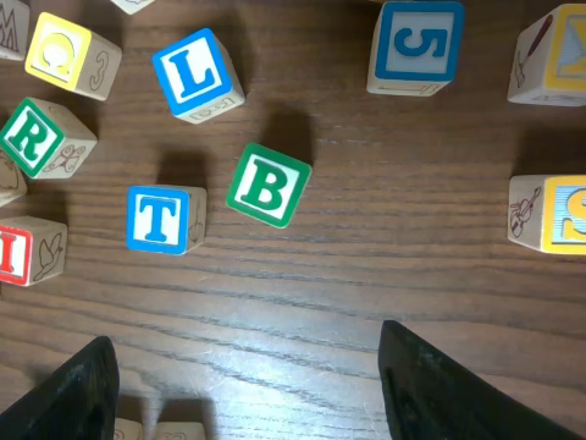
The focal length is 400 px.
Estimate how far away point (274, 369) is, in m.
0.21
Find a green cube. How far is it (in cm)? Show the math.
Position in the image: (271, 175)
Edge pixels: (254, 218), (280, 154)
Size in the image = sqrt((280 - 254)^2 + (218 - 154)^2) = 69 px
Physical size: about 3.0 cm
Depth = focal length * physical size / size in the image = 400 * 3.0 / 69 = 17.4 cm
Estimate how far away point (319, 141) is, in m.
0.20
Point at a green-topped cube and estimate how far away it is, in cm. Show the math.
Position in the image: (47, 139)
Edge pixels: (23, 171), (68, 110)
Size in the image = sqrt((68 - 23)^2 + (171 - 110)^2) = 76 px
Physical size: about 4.0 cm
Depth = focal length * physical size / size in the image = 400 * 4.0 / 76 = 21.1 cm
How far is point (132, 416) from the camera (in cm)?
23.5
